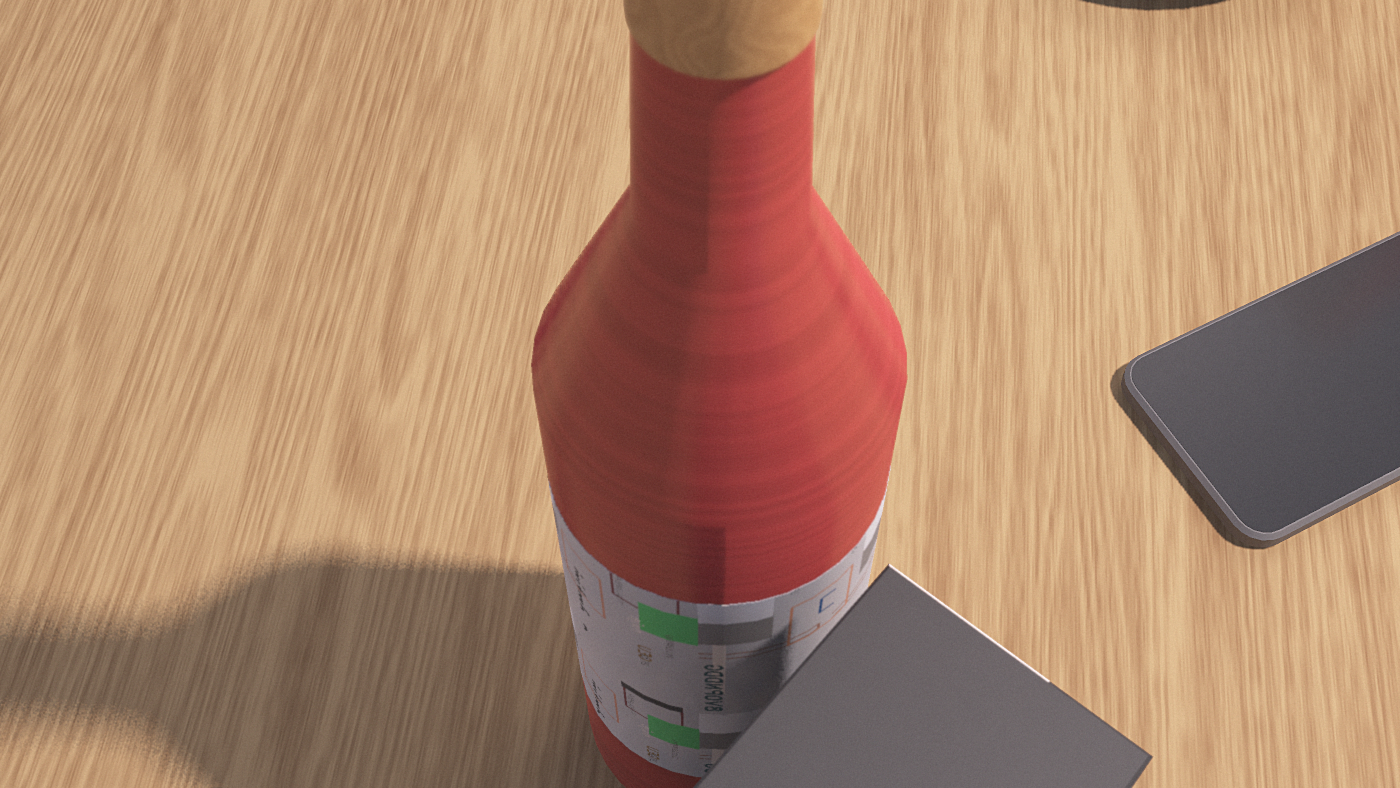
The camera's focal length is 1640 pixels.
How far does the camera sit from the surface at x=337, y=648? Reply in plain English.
From the viewpoint of this photo, the surface at x=337, y=648 is 49.8 cm away.
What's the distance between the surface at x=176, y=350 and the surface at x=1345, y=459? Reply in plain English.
The straight-line distance between the surface at x=176, y=350 and the surface at x=1345, y=459 is 38.6 cm.
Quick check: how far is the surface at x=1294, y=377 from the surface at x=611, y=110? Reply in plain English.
Going straight from the surface at x=1294, y=377 to the surface at x=611, y=110 covers 26.0 cm.
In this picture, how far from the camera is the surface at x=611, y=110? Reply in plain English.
The surface at x=611, y=110 appears at a camera distance of 61.1 cm.
